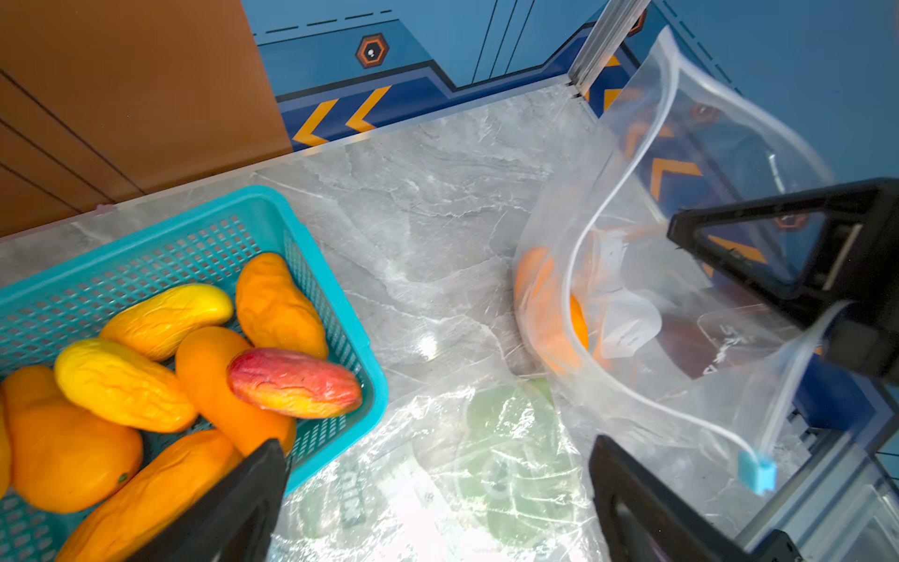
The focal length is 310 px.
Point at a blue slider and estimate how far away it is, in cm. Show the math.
Position in the image: (757, 473)
Edge pixels: (754, 492), (758, 454)
Apparent size = √((758 − 754)² + (492 − 454)²) = 38 px
True size ≈ 1.7 cm
Distance = focal length × true size ÷ apparent size = 310 × 1.7 ÷ 38 = 13.9 cm
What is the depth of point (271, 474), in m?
0.083
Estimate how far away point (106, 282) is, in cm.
30.3
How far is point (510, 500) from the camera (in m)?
0.378
